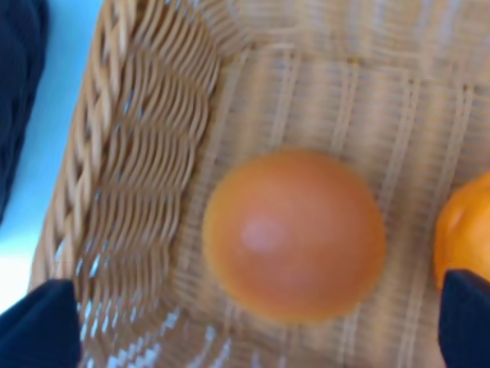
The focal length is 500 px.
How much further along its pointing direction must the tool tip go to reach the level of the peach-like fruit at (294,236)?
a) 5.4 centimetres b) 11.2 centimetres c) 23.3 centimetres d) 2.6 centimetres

a

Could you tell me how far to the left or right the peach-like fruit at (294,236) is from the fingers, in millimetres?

17 millimetres to the right

